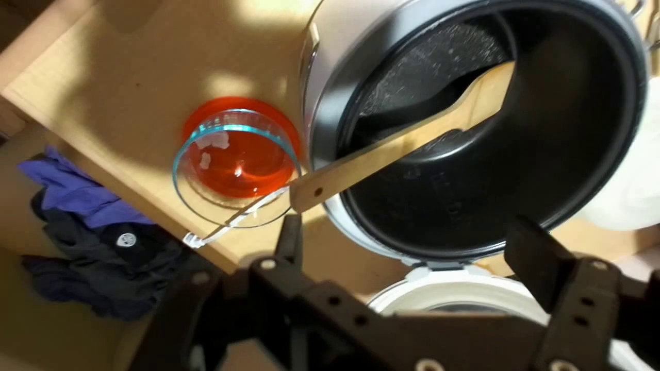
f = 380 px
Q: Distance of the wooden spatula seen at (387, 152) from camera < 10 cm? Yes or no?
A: no
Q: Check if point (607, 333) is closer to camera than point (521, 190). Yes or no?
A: yes
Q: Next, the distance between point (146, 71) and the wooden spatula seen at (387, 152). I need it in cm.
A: 32.5 cm
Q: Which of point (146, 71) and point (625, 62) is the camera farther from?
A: point (146, 71)
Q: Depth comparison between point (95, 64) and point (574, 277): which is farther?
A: point (95, 64)
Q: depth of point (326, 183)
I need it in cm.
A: 26.9 cm
